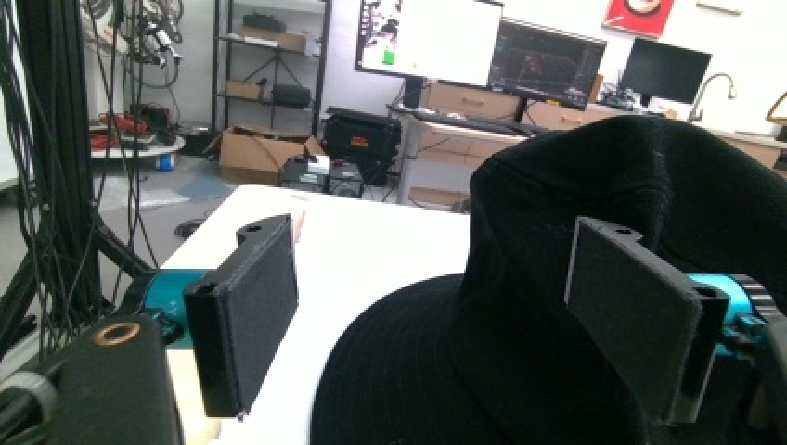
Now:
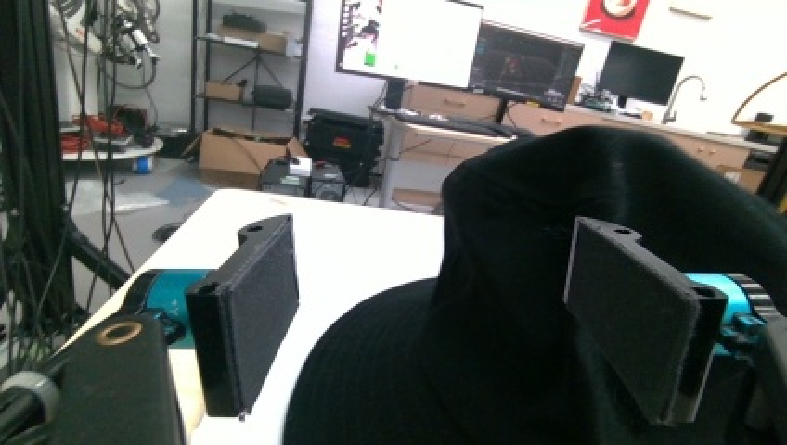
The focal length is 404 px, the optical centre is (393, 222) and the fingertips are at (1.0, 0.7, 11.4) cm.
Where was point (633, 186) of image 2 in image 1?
[675, 176]
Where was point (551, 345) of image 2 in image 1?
[586, 338]
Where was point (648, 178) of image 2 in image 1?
[690, 169]
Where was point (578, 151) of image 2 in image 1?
[615, 140]
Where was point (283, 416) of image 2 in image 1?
[307, 408]
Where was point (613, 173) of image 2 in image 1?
[656, 161]
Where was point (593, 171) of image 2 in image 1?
[632, 161]
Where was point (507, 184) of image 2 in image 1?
[540, 176]
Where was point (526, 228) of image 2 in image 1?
[559, 221]
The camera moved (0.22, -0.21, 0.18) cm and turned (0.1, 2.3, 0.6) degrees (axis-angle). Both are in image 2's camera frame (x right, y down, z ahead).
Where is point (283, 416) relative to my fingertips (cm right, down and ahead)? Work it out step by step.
In image 1: (307, 408)
Lens distortion: small
Without the rotation = (307, 408) rotated by (-0.1, -2.3, -0.6) degrees = (292, 412)
Parallax in x = 292 − 283 = 9 px, too small to triangulate
Depth by eye ≈ 18.9 cm
Right of the camera = (x − centre x) × depth ÷ focal length = (283 − 393) × 18.9 ÷ 404 = -5.1 cm
Down from the camera = (y − centre y) × depth ÷ focal length = (416 − 222) × 18.9 ÷ 404 = 9.1 cm
From the fingertips = (right, down, depth) − fingertips = (-5.1, 9.1, 18.9) − (1.0, 0.7, 11.4) = (-6.1, 8.4, 7.5) cm
Would closing now pinch that exact spot? no
